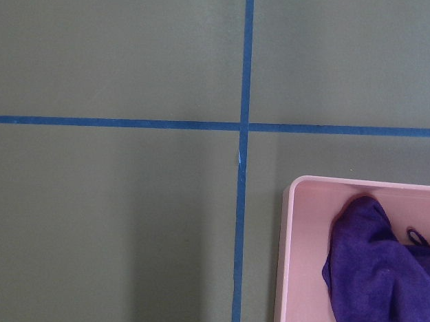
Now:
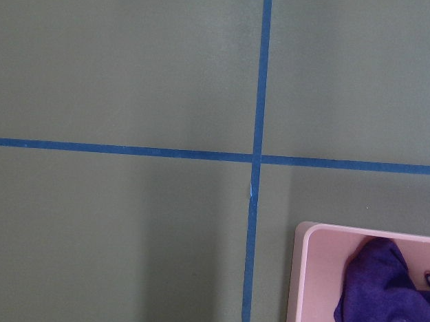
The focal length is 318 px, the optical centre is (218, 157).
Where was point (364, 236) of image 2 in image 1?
[349, 193]
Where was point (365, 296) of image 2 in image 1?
[351, 250]
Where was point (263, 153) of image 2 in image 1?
[250, 121]
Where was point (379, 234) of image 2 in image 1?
[363, 183]
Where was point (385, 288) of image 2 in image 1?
[369, 241]
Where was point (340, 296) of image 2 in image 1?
[327, 254]
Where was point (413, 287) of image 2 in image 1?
[396, 240]
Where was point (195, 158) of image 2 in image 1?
[184, 128]
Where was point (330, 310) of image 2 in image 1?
[318, 268]
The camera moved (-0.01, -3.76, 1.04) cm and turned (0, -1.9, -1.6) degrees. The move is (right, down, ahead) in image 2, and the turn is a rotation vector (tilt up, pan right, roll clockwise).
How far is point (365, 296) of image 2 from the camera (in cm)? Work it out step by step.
Match in image 1: (351, 250)
Lens distortion: small
Without the rotation = (351, 250) rotated by (0, 1.9, 1.6) degrees = (361, 255)
Parallax in y = 255 - 296 = -41 px
Pixels from centre = 255 - 157 = 98 px
Depth = (focal length * move down - pixels from centre * move ahead) / parallax = (318 * (-3.76) - 98 * 1.04) / (-41) = (-1195.68 - 101.92) / (-41) = -1297.6 / (-41) = 31.6 cm
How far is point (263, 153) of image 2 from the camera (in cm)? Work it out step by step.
Match in image 1: (250, 121)
Lens distortion: small
Without the rotation = (250, 121) rotated by (0, 1.9, 1.6) degrees = (262, 122)
Parallax in y = 122 - 153 = -31 px
Pixels from centre = 122 - 157 = -35 px
Depth = (focal length * move down - pixels from centre * move ahead) / parallax = (318 * (-3.76) - (-35) * 1.04) / (-31) = (-1195.68 - (-36.4)) / (-31) = -1159.28 / (-31) = 37.4 cm
